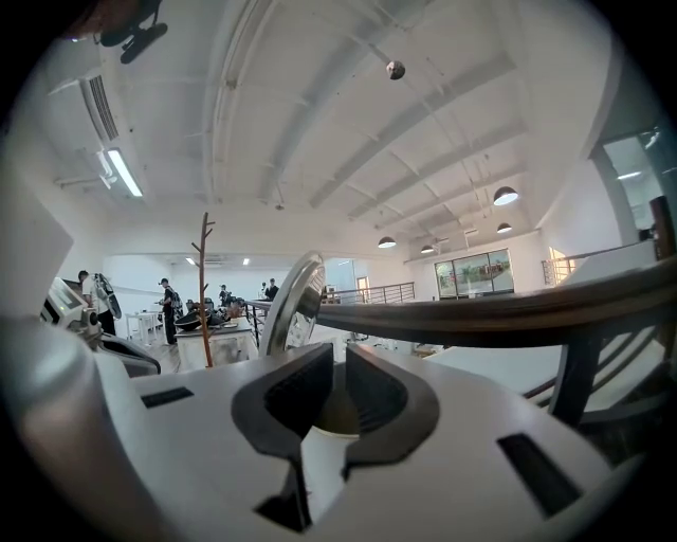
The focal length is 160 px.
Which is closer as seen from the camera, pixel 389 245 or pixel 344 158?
pixel 344 158

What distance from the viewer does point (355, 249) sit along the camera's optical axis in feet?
17.807

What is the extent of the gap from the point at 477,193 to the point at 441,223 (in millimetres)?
1696

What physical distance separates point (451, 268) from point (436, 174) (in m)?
3.270

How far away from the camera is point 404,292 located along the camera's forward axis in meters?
5.497

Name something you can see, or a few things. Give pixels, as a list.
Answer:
- raised lid (292, 301)

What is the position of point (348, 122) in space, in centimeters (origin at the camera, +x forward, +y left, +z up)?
(219.8, -15.1, 251.7)

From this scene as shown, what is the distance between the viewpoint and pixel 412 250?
6330 mm

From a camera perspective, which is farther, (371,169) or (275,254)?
(275,254)

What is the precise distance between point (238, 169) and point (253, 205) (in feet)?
3.824

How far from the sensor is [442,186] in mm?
3817

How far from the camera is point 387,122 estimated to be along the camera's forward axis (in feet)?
7.254

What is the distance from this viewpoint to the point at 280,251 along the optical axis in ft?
13.651

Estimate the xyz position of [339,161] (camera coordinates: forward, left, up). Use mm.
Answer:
(3158, 17, 2354)

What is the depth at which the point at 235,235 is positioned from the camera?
353.9 cm

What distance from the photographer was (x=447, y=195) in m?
4.057

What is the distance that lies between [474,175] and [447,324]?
16.650 ft

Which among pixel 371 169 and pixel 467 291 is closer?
pixel 371 169
